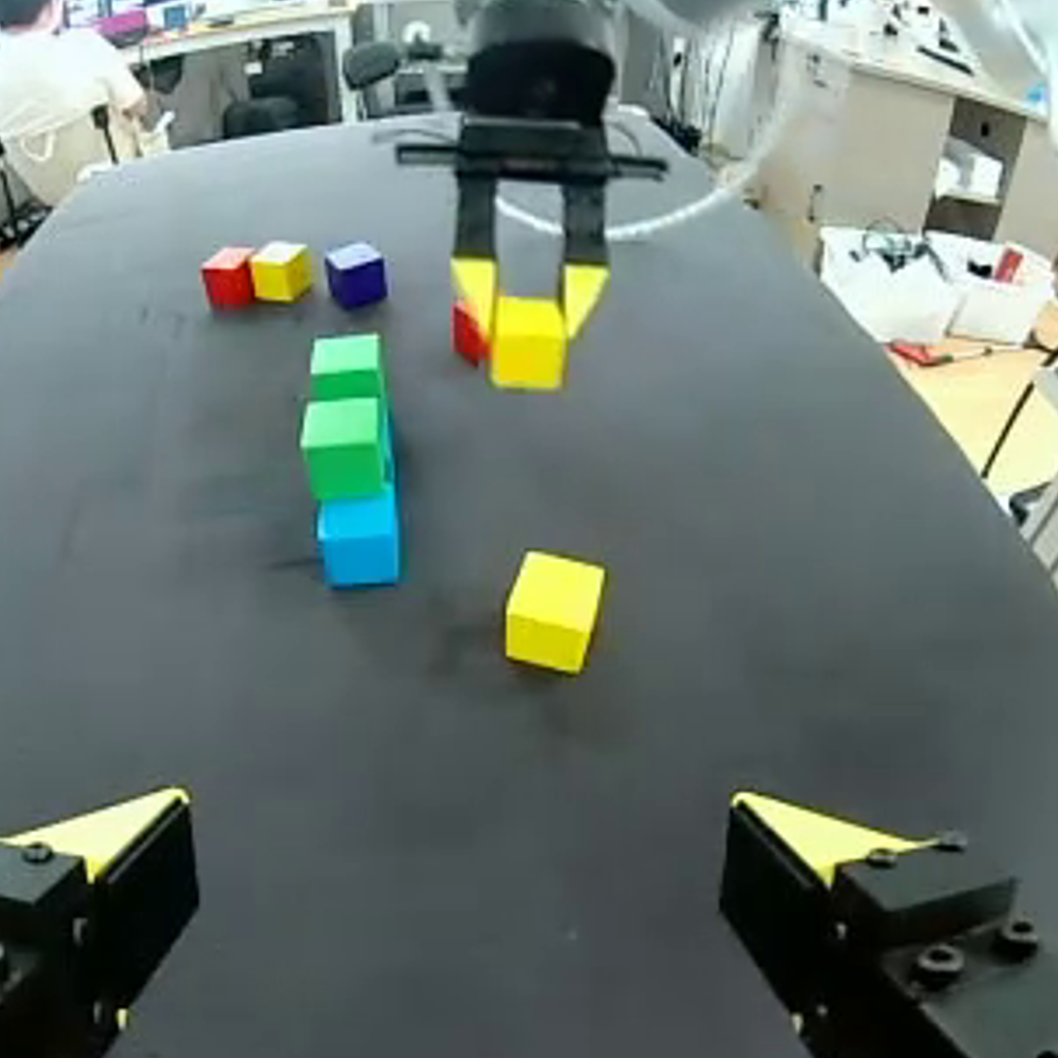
If the blue cube at pixel (x=357, y=529) slid into the yellow cube at pixel (x=556, y=591), which way would the yellow cube at pixel (x=556, y=591) get knocked from the camera's view, right or left?
[a] left
[b] right
b
If an object at the centre and the green cube at pixel (x=340, y=441) were listed from left to right, would the green cube at pixel (x=340, y=441) be listed after or before the centre object?
[a] after
[b] before
b
If the camera panned right, would the purple cube at pixel (x=357, y=267)'s distance from the centre of the view grow?
[a] yes
[b] no
a
Relative to the blue cube at pixel (x=357, y=529), does the purple cube at pixel (x=357, y=267) belong to the foreground or the background of the shot?
[a] the foreground
[b] the background
b
Printing this photo line by line beginning at the top, would the red cube at pixel (x=232, y=267) start printing earlier than the blue cube at pixel (x=357, y=529)?
[a] yes
[b] no
a
Where would you grab the purple cube at pixel (x=357, y=267), its right or left side, to pull it out toward the nearest side edge of the image?
[a] right
[b] left
b
